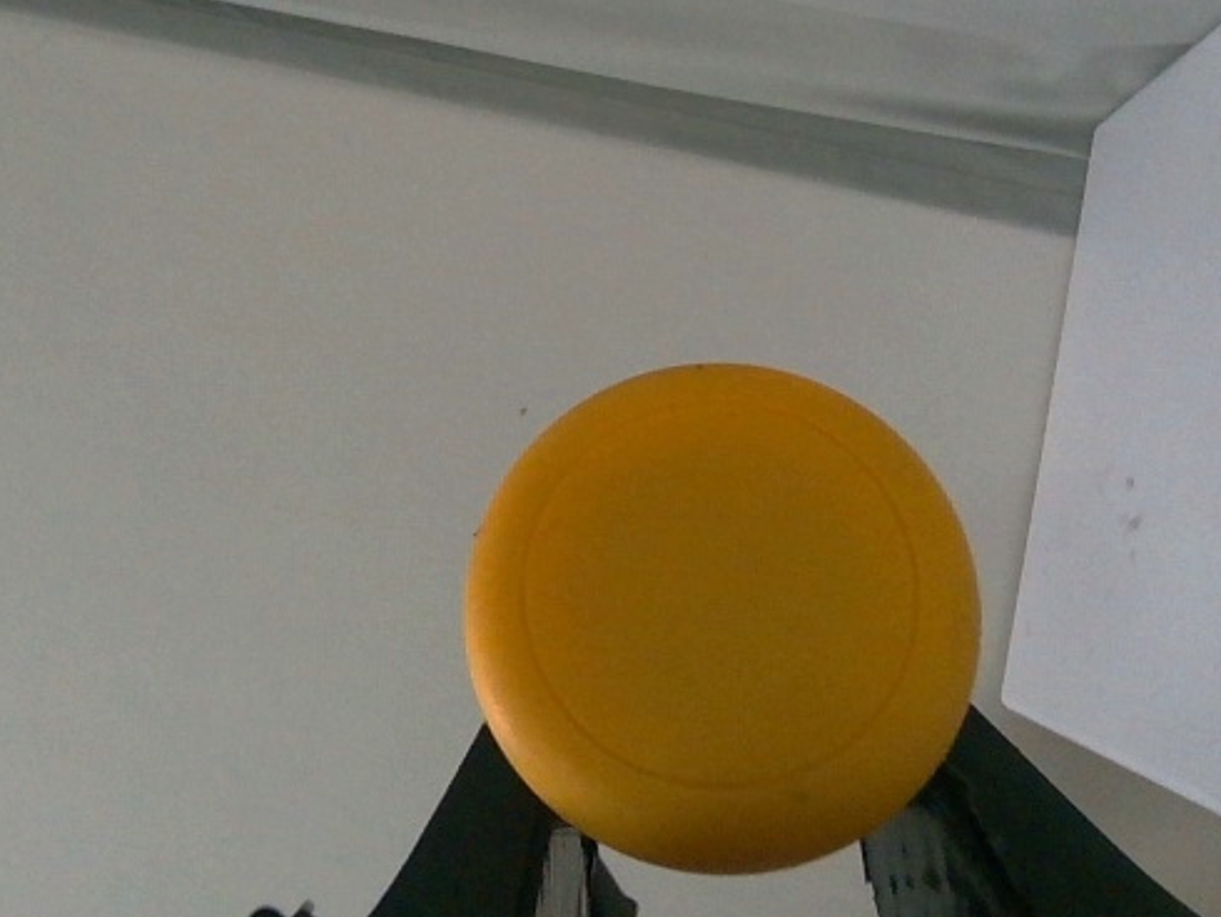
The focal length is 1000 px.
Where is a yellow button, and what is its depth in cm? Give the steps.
Position in the image: (723, 614)
Edge pixels: (467, 617), (978, 617)
Apparent size = 978 - 467 = 511 px
Actual size ≈ 3.5 cm
Depth = focal length × actual size / apparent size = 1000 × 3.5 / 511 = 6.8 cm
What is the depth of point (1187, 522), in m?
0.587
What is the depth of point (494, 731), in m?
0.068
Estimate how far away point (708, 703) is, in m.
0.065
